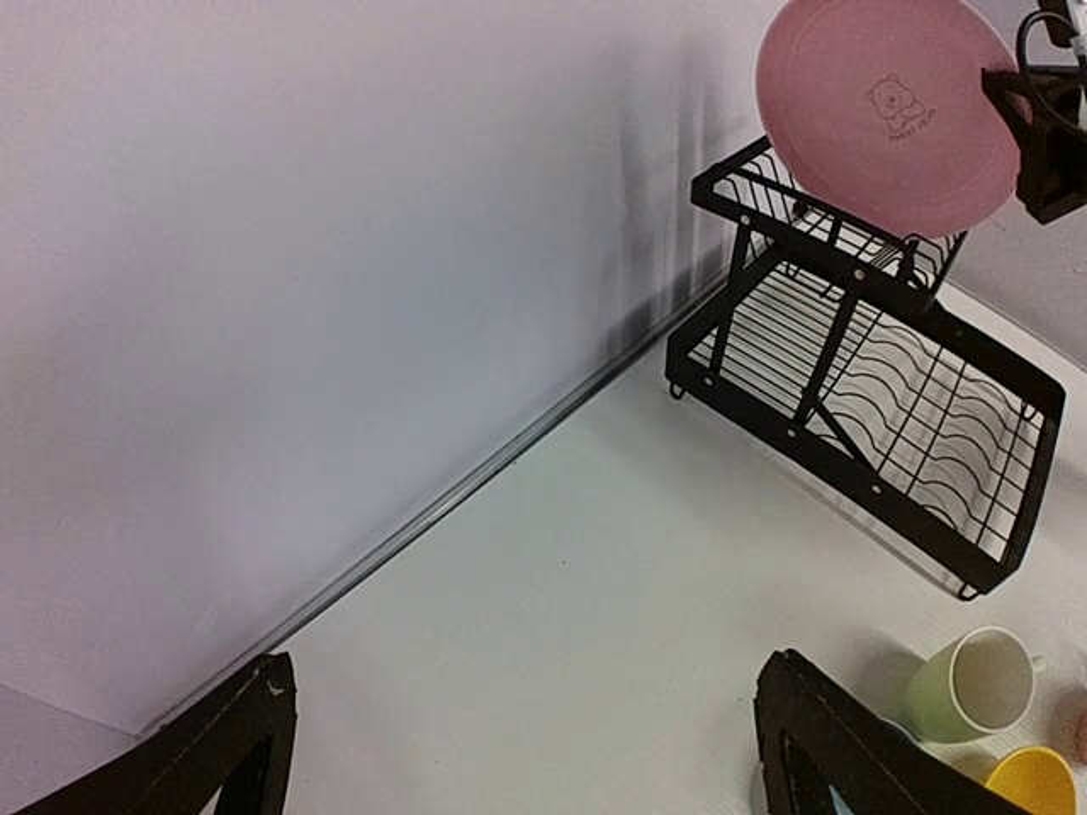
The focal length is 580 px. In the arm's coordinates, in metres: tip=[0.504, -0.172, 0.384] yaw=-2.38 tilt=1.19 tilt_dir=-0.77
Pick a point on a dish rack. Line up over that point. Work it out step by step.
Dish rack: pixel (827, 348)
Spot straight below the gripper: (578, 799)
Error right in the image ≈ 0.214 m
Error up in the image ≈ 0.280 m
Image right, in the arm's axes = (cos(yaw), sin(yaw)) = (cos(-2.38), sin(-2.38)) = (-0.724, -0.690)
Image up, in the arm's axes = (-sin(yaw), cos(yaw)) = (0.690, -0.724)
Move = error right × image right + error up × image up = 0.214 × (-0.724, -0.690) + 0.280 × (0.690, -0.724) = (0.038, -0.350) m
Target = tip + move = (0.504, -0.172) + (0.038, -0.350) = (0.542, -0.522) m
Length of the move = √(0.038² + (-0.350)²) = 0.352 m
Lined up before the move (within 0.02 m)? 0.352 ≥ 0.02, so no
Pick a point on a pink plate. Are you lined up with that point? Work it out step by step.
Pink plate: pixel (880, 119)
Spot straight below the gripper: (578, 799)
Error right in the image ≈ 0.246 m
Error up in the image ≈ 0.338 m
Image right, in the arm's axes = (cos(yaw), sin(yaw)) = (cos(-2.38), sin(-2.38)) = (-0.724, -0.690)
Image up, in the arm's axes = (-sin(yaw), cos(yaw)) = (0.690, -0.724)
Move = error right × image right + error up × image up = 0.246 × (-0.724, -0.690) + 0.338 × (0.690, -0.724) = (0.055, -0.414) m
Target = tip + move = (0.504, -0.172) + (0.055, -0.414) = (0.559, -0.586) m
Length of the move = √(0.055² + (-0.414)²) = 0.418 m
Lined up (within 0.02 m)? 0.418 ≥ 0.02, so no
